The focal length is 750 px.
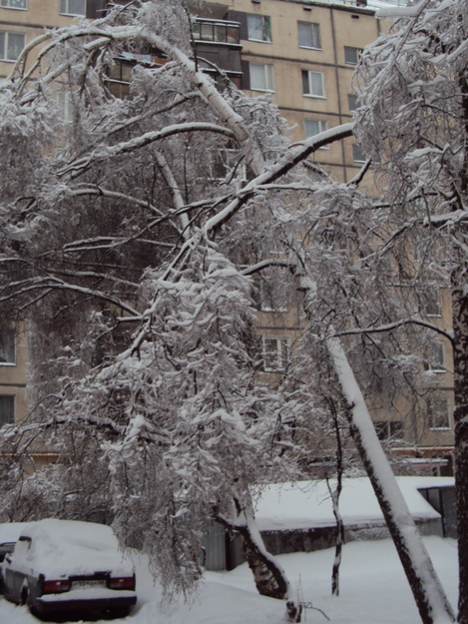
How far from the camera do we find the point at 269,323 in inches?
609

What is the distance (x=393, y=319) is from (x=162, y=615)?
4.88 metres

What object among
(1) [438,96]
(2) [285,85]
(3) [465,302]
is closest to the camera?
(1) [438,96]

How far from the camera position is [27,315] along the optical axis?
12612mm

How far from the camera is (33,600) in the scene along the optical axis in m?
10.4

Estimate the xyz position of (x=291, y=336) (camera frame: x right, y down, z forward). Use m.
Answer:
(1.31, 0.56, 17.03)

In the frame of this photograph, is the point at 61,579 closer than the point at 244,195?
No

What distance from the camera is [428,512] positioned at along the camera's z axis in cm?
1451

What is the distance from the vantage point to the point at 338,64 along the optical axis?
34.5 metres

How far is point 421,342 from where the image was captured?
35.6 ft

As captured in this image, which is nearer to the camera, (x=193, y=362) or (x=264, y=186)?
(x=193, y=362)

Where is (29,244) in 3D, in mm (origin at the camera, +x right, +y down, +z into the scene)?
(-3203, -1064, 11609)

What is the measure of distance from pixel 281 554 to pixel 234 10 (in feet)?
86.2

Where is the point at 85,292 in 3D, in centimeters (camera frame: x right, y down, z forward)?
(-247, -33, 1236)

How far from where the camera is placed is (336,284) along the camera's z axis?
27.4 ft

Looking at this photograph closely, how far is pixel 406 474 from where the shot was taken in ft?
62.6

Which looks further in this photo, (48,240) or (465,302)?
(48,240)

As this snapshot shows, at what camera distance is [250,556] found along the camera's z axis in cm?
1030

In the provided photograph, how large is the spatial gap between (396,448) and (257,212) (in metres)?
11.7

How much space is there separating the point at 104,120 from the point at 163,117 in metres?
1.05

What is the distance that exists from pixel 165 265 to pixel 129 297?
3503 mm

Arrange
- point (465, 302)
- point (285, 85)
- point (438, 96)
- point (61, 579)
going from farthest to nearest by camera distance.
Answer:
1. point (285, 85)
2. point (61, 579)
3. point (465, 302)
4. point (438, 96)

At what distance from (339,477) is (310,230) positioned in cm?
376
